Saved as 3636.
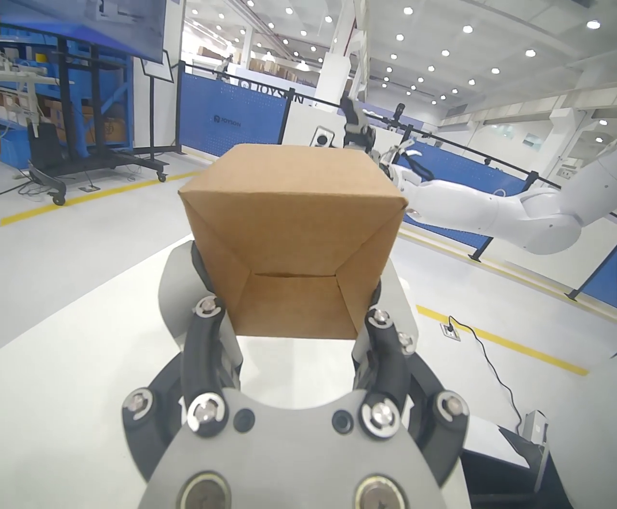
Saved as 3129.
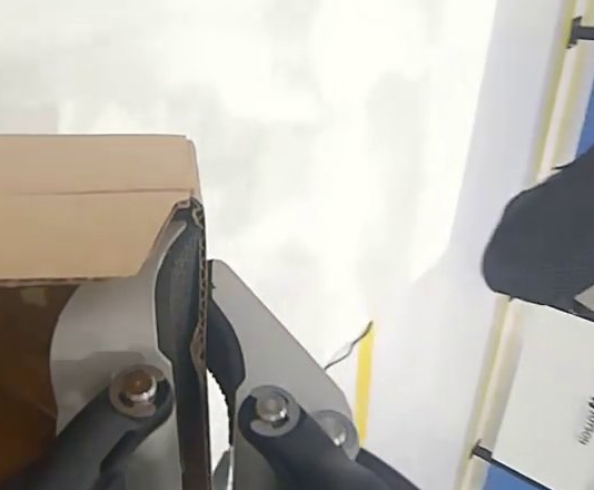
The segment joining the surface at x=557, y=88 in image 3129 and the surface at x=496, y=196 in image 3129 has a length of 0.65 meters.
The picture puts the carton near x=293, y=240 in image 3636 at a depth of 0.09 meters.
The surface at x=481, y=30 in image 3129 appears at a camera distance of 0.56 meters.
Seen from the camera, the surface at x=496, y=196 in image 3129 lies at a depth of 2.74 meters.
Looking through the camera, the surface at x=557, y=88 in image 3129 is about 2.88 meters away.
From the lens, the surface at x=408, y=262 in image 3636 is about 2.36 meters away.
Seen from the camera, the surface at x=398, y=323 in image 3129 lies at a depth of 2.31 meters.
